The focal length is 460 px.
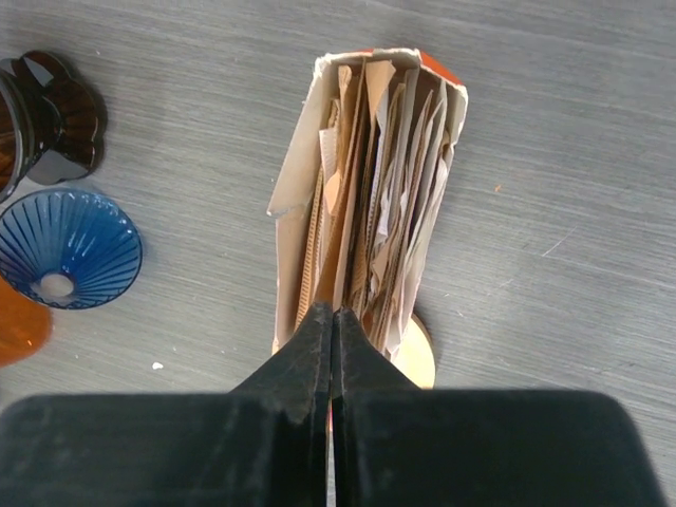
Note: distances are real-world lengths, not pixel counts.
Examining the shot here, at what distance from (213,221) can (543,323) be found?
0.251m

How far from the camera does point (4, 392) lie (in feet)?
1.486

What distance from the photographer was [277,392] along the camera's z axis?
0.078 metres

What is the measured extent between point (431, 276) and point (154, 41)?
25.1 cm

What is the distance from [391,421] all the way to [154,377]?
42.1 cm

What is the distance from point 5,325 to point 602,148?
468 mm

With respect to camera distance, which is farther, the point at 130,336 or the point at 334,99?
the point at 130,336

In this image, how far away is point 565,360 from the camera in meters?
0.322

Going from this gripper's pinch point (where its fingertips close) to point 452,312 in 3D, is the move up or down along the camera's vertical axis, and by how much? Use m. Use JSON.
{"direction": "down", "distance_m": 0.023}

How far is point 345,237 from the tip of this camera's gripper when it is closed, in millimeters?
32

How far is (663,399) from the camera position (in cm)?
31.6

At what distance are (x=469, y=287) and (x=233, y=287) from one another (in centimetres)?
17.9

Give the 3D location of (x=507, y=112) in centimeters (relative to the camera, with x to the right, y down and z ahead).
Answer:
(10.5, -8.7, 28.2)

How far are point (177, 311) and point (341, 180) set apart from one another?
0.261 m

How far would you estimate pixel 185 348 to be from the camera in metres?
0.389

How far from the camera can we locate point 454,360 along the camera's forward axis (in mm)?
340

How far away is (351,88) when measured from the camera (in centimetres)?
16.6

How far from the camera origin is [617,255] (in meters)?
0.293

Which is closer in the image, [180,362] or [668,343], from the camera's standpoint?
[668,343]

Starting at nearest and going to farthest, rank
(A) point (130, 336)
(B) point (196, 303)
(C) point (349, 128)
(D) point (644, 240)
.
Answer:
1. (C) point (349, 128)
2. (D) point (644, 240)
3. (B) point (196, 303)
4. (A) point (130, 336)

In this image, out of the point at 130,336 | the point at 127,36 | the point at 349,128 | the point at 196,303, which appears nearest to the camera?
the point at 349,128

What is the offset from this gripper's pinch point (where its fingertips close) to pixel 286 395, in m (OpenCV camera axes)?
(-0.007, 0.004, -0.073)

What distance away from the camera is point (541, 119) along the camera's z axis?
0.916 ft

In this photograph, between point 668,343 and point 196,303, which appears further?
point 196,303

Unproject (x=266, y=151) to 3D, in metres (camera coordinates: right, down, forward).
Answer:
(-0.050, -0.071, 0.322)

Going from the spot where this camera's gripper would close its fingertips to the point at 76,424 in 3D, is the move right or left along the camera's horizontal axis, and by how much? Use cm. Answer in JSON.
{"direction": "left", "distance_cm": 1.7}

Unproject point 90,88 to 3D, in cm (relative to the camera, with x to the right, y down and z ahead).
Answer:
(-18.1, -12.1, 33.5)
